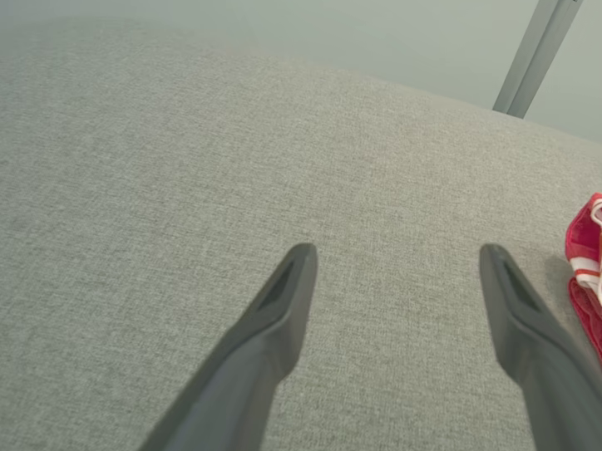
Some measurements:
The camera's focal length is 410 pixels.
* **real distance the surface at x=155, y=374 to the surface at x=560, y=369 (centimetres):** 14.2
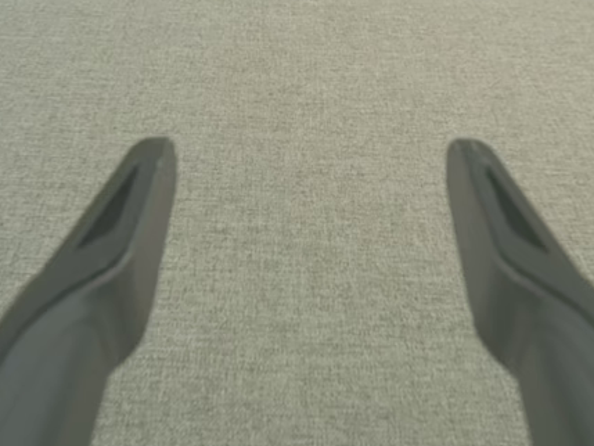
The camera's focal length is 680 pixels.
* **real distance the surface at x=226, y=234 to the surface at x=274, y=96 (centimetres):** 8.1
